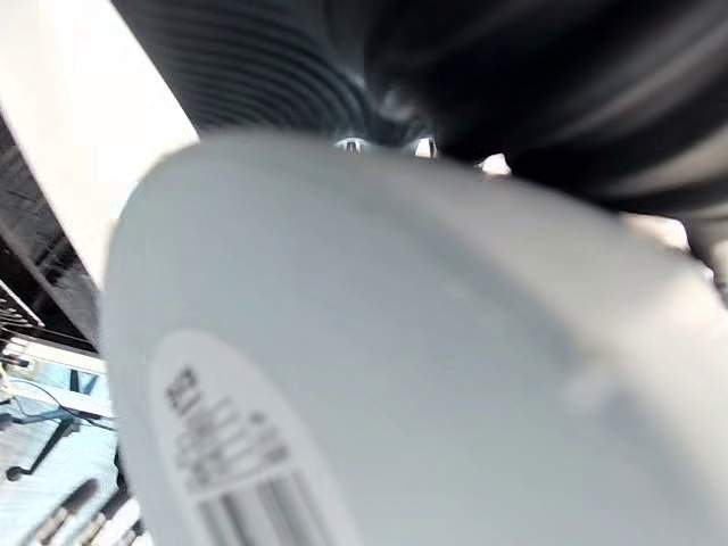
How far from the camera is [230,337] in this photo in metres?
0.069

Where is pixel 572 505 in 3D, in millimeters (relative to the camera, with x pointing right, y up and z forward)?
(28, -32, 49)

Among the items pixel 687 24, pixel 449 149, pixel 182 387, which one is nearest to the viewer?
pixel 687 24

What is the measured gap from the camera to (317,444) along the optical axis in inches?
2.52

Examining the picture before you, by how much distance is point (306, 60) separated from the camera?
2.52 inches

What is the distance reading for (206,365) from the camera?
7.4 cm

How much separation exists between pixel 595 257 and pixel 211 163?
65 millimetres

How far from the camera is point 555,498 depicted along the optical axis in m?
0.049

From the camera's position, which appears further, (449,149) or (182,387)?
(182,387)

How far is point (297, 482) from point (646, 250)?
0.074 m

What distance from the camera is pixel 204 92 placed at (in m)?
0.075

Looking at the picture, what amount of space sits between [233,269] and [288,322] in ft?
0.044

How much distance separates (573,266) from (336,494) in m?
0.057

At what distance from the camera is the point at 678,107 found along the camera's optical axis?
1.90 inches

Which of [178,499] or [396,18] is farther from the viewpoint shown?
[178,499]

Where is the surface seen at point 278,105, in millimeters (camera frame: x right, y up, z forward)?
(-21, 37, 71)

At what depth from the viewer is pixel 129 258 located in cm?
7.9

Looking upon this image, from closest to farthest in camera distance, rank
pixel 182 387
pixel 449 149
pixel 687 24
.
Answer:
1. pixel 687 24
2. pixel 449 149
3. pixel 182 387

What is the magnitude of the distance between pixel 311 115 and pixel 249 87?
13mm

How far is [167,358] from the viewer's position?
0.083 m

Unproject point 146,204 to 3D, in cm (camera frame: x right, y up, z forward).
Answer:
(-4.9, 1.6, 7.2)

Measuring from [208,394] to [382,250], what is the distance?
5.3 centimetres

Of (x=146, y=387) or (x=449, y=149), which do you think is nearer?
(x=449, y=149)
